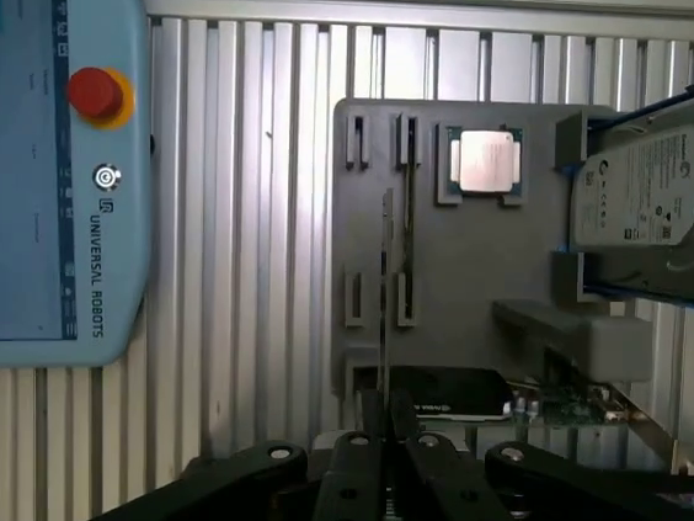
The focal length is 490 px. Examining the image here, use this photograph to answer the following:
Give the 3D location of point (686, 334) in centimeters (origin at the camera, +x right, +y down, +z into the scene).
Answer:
(26.3, 5.7, 37.2)

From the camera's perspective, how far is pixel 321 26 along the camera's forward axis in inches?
13.89

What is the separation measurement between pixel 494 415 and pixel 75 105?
30.7 cm

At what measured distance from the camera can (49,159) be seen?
1.013 feet

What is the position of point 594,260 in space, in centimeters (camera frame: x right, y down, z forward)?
(16.3, 0.0, 31.7)

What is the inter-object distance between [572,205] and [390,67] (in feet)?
0.540

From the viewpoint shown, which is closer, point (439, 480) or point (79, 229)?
point (439, 480)

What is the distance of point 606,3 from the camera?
0.355 meters

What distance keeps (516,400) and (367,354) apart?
101 millimetres

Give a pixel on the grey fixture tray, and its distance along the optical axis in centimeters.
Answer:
(470, 277), 35.3 centimeters

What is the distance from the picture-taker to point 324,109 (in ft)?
1.155

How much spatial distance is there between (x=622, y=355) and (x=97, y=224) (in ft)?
1.003

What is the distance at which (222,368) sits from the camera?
357 millimetres

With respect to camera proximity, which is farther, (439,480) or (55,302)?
(55,302)

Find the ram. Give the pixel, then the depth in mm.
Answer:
(383, 278), 347 mm

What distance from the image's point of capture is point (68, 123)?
1.008 feet

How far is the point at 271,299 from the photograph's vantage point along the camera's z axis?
1.171ft

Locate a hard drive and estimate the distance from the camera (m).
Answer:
(652, 197), 0.262 m

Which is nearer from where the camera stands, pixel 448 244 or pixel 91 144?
pixel 91 144

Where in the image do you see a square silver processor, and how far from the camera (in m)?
(485, 160), 0.337 m

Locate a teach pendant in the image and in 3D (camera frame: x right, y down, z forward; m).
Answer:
[39,154], at (-0.198, -0.068, 0.309)

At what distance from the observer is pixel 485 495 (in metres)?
0.083
